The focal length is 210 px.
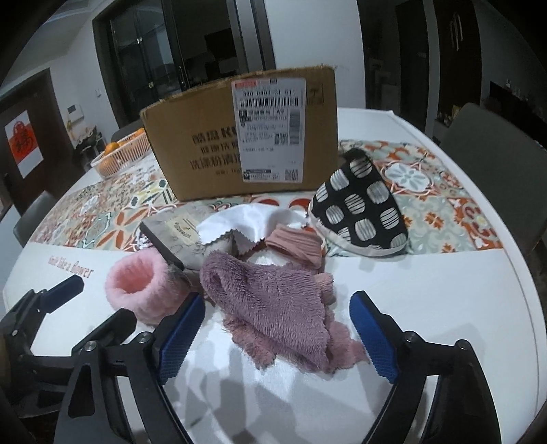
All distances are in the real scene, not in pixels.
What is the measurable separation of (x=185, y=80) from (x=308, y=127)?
1682 mm

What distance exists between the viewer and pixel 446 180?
24.5cm

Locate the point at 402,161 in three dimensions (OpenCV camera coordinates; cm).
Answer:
(21.1, -12.4, 29.4)

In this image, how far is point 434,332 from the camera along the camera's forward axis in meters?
0.119

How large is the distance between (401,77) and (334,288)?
3732mm

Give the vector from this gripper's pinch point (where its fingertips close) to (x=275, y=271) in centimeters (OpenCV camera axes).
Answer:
(-0.2, -1.3, 0.8)

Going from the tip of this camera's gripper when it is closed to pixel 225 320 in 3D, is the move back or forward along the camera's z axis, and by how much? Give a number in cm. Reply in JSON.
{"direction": "forward", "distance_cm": 2.5}

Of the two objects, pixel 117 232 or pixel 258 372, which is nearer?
pixel 258 372

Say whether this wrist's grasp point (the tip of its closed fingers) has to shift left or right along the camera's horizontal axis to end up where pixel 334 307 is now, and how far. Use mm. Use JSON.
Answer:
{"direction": "right", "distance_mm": 44}

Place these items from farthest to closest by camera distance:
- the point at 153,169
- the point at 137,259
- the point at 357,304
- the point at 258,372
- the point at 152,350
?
1. the point at 153,169
2. the point at 137,259
3. the point at 258,372
4. the point at 357,304
5. the point at 152,350

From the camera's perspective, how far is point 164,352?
2.48 inches

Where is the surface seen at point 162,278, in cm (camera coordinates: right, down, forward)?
(-8.3, 3.1, 13.6)

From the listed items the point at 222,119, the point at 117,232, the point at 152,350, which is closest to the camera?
the point at 152,350

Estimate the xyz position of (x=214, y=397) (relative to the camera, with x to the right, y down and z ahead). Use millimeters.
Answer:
(-45, 117, 114)

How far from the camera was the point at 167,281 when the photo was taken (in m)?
0.136

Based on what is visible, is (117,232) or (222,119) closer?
(222,119)

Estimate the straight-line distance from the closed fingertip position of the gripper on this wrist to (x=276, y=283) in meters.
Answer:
0.007

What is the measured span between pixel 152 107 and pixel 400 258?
1.022ft

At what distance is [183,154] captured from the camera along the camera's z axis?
0.752 ft

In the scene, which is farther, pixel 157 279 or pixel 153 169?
pixel 153 169

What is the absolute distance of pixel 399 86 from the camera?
2.273 m

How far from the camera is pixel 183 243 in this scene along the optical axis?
0.533 ft

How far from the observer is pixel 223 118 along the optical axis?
7.67 inches

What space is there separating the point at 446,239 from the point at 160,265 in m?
0.275

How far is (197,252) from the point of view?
15.6 cm

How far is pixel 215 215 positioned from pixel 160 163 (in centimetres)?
13.5

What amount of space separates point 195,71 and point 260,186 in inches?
160.61
